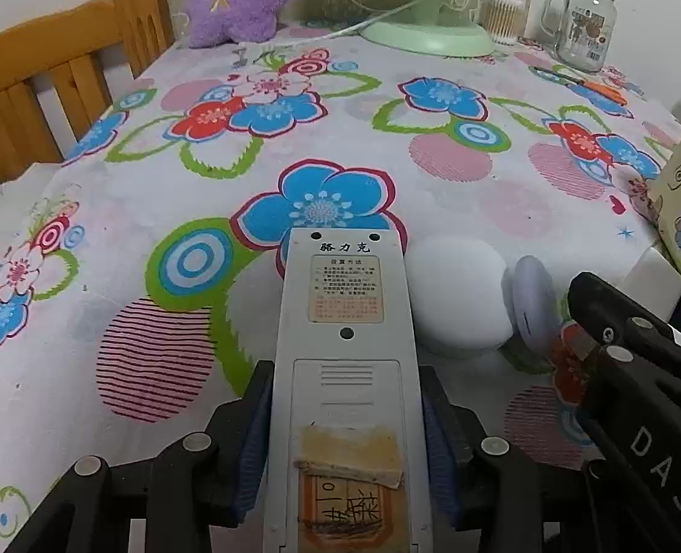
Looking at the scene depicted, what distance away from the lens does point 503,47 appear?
405 millimetres

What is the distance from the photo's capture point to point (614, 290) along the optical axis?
101 mm

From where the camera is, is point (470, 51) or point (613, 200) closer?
point (613, 200)

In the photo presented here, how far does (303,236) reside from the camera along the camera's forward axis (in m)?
0.145

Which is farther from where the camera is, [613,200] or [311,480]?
[613,200]

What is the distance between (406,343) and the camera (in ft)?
0.378

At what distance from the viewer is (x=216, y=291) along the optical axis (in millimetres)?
158

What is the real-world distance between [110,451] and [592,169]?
12.82 inches

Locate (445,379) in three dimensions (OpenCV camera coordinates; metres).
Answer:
(0.039, 0.038, 0.132)

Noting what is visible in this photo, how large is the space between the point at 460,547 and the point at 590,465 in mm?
56

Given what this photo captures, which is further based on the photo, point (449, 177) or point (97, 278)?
point (449, 177)

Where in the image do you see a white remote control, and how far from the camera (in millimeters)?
(346, 387), 105 millimeters

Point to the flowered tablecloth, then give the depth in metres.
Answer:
(155, 191), 0.203 metres

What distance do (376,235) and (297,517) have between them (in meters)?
0.104

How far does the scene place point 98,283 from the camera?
160mm

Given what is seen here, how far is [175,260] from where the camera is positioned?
169 millimetres

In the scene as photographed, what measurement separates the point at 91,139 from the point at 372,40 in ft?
1.061

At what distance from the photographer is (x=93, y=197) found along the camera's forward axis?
0.204m

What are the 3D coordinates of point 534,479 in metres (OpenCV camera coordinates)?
(0.041, 0.042, 0.063)
